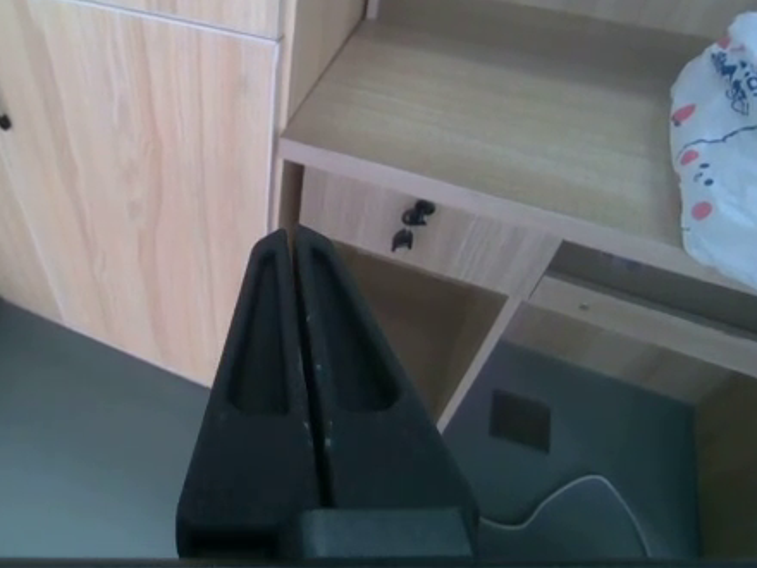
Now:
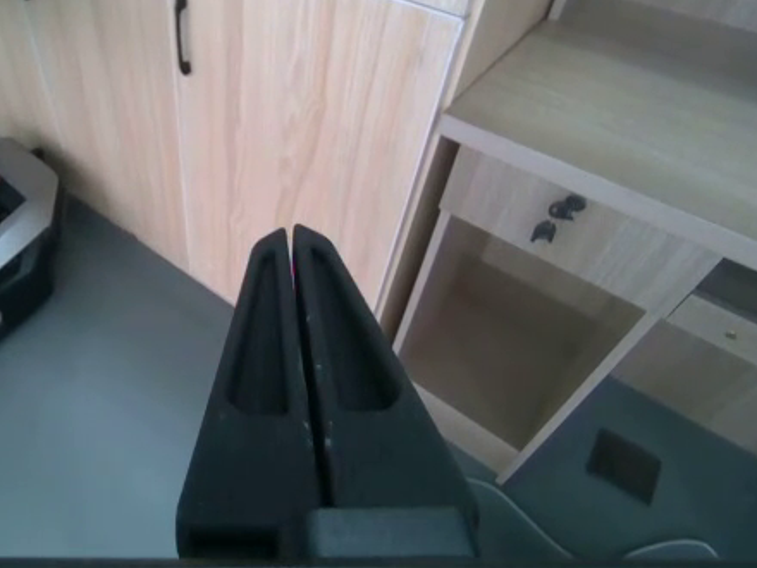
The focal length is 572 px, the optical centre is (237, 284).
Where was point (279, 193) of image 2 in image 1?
[137, 237]
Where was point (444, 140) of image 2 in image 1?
[288, 163]
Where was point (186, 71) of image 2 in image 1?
[5, 125]
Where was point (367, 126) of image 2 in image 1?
[208, 159]
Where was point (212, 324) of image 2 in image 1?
[103, 376]
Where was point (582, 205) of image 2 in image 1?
[431, 209]
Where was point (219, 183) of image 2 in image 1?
[73, 235]
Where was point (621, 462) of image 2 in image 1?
[518, 419]
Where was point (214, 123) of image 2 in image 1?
[50, 175]
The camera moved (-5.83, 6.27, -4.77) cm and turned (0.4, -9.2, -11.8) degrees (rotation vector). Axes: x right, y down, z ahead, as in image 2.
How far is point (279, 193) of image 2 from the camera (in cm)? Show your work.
In image 1: (137, 237)
Lens distortion: small
With the camera's turn undone = (137, 237) rotated by (-0.4, 9.2, 11.8) degrees = (240, 232)
Disparity in x = 240 − 279 = -39 px
Pixels from centre = 240 − 237 = 3 px
Depth = (focal length × move right − pixels from centre × move ahead) / disparity = (572 × (-5.83) − 3 × (-4.77)) / (-39) = (-3334.76 − (-14.31)) / (-39) = -3320.45 / (-39) = 85.1 cm
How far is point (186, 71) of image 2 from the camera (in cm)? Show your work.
In image 1: (5, 125)
Lens distortion: small
With the camera's turn undone = (5, 125) rotated by (-0.4, 9.2, 11.8) degrees = (140, 103)
Disparity in x = 140 − 186 = -46 px
Pixels from centre = 140 − 237 = -97 px
Depth = (focal length × move right − pixels from centre × move ahead) / disparity = (572 × (-5.83) − (-97) × (-4.77)) / (-46) = (-3334.76 − 462.69) / (-46) = -3797.45 / (-46) = 82.6 cm
